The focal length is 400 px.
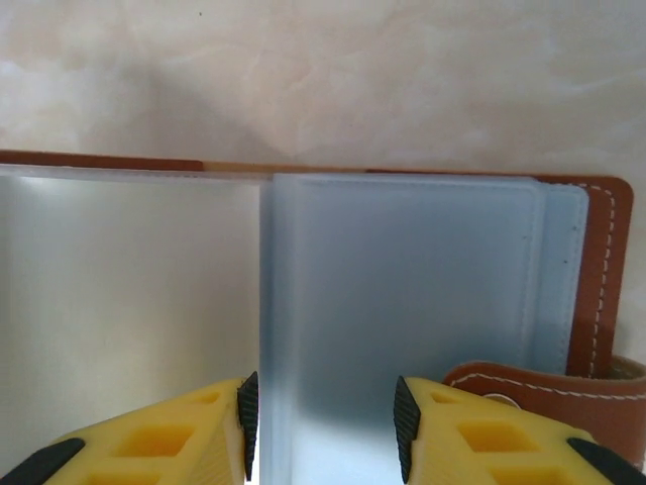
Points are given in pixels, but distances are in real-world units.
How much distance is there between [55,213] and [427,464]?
0.130 meters

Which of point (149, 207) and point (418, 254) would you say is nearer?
point (418, 254)

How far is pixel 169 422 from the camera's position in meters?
0.070

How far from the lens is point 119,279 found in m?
0.124

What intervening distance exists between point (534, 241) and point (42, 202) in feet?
0.479

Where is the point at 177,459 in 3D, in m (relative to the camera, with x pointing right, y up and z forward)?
(-0.022, -0.032, 0.059)

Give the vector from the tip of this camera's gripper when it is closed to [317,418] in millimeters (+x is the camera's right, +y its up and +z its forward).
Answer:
(-2, -14, 19)

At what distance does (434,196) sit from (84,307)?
11.5 cm

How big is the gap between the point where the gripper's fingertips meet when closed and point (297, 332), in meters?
0.021

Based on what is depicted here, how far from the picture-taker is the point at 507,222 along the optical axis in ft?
0.304

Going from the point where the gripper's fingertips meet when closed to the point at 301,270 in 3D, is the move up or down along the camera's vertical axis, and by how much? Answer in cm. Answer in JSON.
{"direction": "up", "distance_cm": 2.9}

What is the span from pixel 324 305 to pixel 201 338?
42 millimetres

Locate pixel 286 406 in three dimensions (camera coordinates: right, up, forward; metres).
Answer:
(-0.011, -0.046, 0.115)

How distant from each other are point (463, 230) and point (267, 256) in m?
0.052

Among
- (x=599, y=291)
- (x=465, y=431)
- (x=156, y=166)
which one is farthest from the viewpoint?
(x=156, y=166)

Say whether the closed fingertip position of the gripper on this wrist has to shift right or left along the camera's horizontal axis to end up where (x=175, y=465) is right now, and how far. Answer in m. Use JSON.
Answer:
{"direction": "left", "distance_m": 0.022}

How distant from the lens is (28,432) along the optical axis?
0.136 metres

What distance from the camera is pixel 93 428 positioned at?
67mm

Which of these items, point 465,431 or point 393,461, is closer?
point 465,431

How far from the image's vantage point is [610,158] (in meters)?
0.088

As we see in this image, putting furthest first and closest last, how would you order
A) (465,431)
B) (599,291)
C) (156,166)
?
1. (156,166)
2. (599,291)
3. (465,431)

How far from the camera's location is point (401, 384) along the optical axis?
3.40 inches

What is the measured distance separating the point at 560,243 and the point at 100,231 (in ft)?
0.424

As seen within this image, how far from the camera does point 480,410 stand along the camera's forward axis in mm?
72

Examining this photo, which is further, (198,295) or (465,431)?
(198,295)

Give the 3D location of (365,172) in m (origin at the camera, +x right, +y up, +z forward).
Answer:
(0.011, 0.019, 0.102)

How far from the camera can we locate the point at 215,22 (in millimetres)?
106
